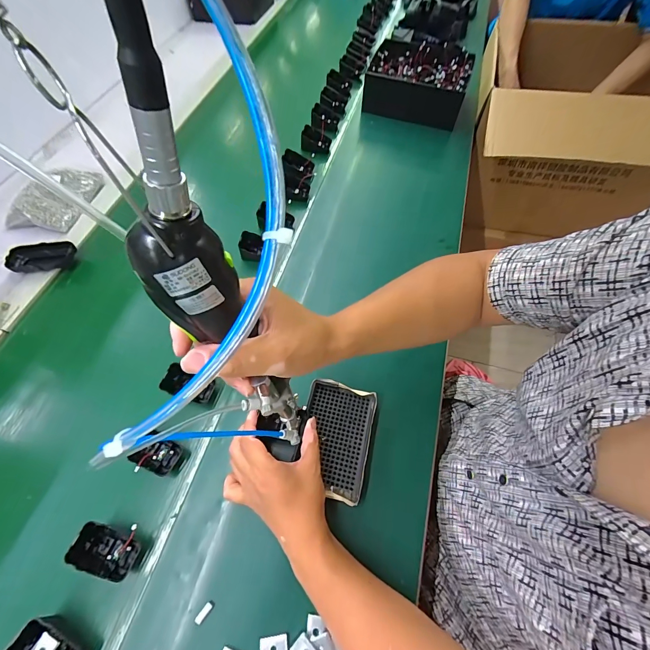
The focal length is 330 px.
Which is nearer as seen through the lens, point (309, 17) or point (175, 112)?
point (175, 112)

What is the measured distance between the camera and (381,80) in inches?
29.44

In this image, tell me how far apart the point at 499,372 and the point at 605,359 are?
0.42m

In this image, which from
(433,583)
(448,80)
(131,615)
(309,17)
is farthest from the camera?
(309,17)

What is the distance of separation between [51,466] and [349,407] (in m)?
0.62

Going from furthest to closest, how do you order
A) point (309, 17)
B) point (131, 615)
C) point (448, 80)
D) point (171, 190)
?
point (309, 17) → point (448, 80) → point (131, 615) → point (171, 190)

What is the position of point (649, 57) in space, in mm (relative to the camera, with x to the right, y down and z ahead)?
(810, -667, 821)

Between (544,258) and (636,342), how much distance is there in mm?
116

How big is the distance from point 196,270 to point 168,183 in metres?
0.04

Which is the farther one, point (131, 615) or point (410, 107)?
point (410, 107)

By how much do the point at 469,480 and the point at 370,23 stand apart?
130.2cm

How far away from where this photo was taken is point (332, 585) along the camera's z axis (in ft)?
1.04

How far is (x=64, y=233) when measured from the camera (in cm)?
63.8

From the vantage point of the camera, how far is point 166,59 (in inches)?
40.07

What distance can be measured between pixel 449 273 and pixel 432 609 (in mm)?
440

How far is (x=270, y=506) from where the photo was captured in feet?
1.21

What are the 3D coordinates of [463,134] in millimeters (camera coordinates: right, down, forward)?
(337, -465, 803)

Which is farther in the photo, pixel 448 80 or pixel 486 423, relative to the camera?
pixel 448 80

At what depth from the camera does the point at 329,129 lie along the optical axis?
31.23 inches

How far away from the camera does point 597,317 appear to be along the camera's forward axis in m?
0.27

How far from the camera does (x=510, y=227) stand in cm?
102.7

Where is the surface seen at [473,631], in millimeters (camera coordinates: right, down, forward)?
(192, 396, 425)

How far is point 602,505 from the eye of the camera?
21.1 cm
